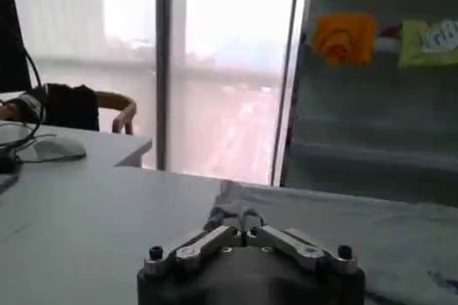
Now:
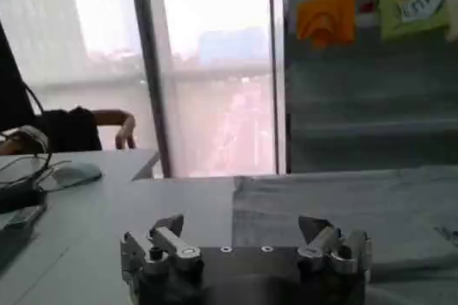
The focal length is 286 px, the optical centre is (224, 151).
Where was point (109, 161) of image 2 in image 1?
[96, 142]
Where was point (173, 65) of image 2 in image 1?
[185, 63]
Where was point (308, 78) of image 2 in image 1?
[318, 96]
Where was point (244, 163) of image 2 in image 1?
[240, 170]
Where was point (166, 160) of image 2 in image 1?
[162, 154]
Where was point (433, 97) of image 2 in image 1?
[441, 136]
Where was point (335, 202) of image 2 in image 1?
[323, 225]
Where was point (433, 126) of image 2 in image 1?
[437, 164]
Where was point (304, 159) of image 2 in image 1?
[300, 176]
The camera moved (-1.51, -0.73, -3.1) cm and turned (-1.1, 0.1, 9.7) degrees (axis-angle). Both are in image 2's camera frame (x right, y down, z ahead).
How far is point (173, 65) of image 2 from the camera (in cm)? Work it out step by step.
In image 1: (185, 63)
Lens distortion: small
With the camera's turn undone = (185, 63) rotated by (1.1, -0.1, -9.7) degrees = (169, 65)
Parallax in x = 169 - 173 = -4 px, too small to triangulate
Depth by eye: about 161.1 cm
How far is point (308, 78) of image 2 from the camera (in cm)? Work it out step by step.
In image 1: (318, 96)
Lens distortion: small
With the camera's turn undone = (318, 96) rotated by (1.1, -0.1, -9.7) degrees = (307, 75)
Parallax in y = 75 - 78 = -3 px, too small to triangulate
Depth by eye: about 132.9 cm
